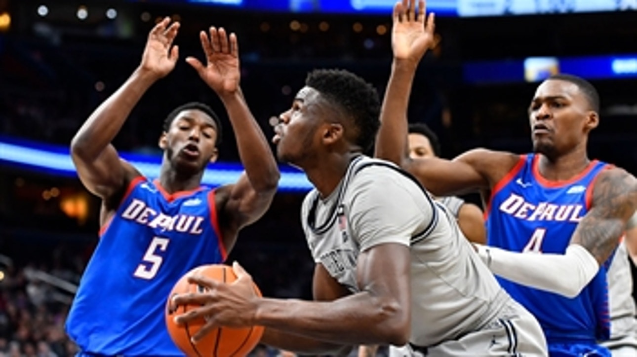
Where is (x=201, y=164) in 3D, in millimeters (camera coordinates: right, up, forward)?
(-698, 81, 5242)

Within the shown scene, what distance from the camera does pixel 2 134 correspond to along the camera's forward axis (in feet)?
81.6

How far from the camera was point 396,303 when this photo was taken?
2.73 metres

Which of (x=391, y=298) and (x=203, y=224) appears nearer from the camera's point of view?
(x=391, y=298)

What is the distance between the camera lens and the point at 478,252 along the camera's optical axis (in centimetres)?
336

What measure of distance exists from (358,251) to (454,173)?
62.4 inches

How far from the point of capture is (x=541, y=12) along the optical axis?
26219 mm

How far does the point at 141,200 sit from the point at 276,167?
33.8 inches

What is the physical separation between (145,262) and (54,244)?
74.8 ft

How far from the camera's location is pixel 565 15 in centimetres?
2694

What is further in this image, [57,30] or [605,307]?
[57,30]

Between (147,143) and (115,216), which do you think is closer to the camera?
(115,216)

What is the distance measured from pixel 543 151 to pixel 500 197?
0.31m

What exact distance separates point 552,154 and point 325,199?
1.59 meters

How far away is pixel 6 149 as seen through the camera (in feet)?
80.8

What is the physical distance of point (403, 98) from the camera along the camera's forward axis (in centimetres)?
434

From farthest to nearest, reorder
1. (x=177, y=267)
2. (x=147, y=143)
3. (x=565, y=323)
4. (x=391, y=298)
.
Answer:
(x=147, y=143)
(x=177, y=267)
(x=565, y=323)
(x=391, y=298)

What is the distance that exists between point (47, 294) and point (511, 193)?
16.8 meters

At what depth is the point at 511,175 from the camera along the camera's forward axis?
4.50 meters

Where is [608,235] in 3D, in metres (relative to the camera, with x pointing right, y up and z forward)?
(1.29, -0.26, 3.91)

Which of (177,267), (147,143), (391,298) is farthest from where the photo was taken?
(147,143)

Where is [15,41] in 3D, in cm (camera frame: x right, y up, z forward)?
(-878, 396, 2547)

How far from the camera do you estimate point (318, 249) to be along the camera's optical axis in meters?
3.39
